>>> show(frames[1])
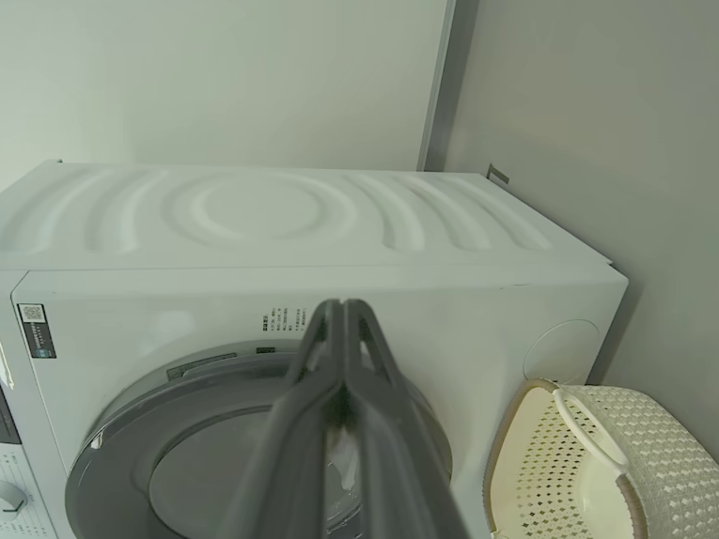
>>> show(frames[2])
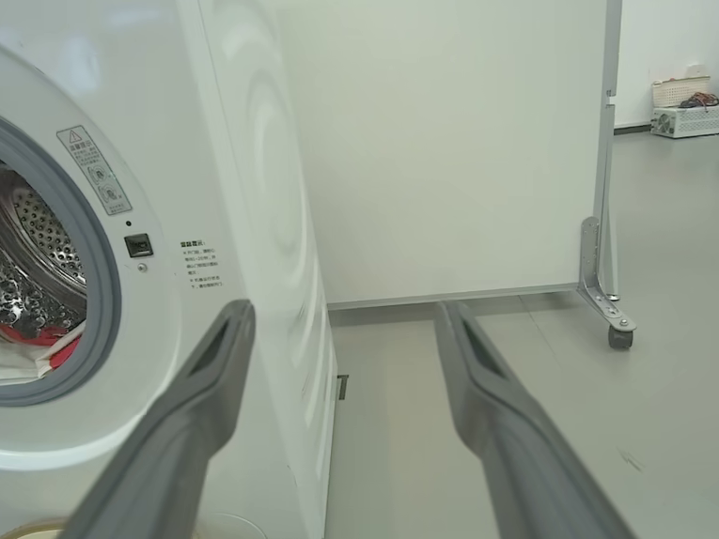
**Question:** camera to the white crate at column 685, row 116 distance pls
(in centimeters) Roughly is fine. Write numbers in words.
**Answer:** two hundred fifty-eight centimetres

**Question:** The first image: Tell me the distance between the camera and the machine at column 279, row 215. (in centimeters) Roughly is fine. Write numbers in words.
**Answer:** sixty-six centimetres

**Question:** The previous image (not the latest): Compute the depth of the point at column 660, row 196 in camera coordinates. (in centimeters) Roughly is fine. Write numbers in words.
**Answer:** fifty-nine centimetres

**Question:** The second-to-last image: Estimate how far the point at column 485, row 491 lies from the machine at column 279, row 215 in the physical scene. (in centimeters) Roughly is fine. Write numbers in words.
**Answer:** fifty centimetres

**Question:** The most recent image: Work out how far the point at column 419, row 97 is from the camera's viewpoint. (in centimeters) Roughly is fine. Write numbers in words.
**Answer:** ninety-four centimetres

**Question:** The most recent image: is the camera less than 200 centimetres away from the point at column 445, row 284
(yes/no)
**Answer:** yes

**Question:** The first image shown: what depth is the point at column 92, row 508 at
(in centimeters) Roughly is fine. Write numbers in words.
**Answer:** fifty centimetres

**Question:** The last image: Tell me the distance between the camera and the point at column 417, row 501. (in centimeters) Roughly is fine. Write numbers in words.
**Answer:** sixty-eight centimetres

